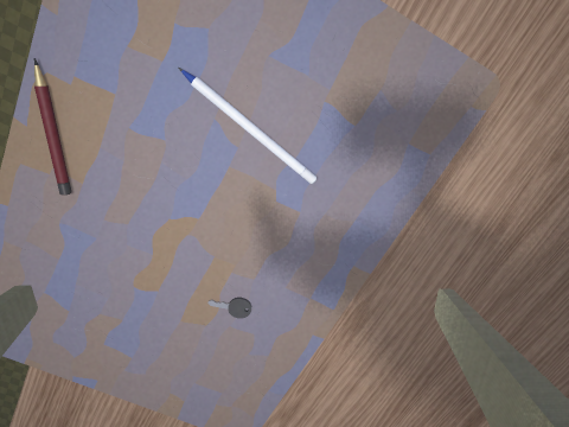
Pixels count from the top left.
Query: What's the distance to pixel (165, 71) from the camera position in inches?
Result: 11.4
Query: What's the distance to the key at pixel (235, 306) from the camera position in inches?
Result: 14.6
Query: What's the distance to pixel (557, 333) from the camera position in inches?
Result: 15.3
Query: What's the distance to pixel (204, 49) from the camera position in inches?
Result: 11.2
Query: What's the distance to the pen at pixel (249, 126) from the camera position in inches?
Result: 11.8
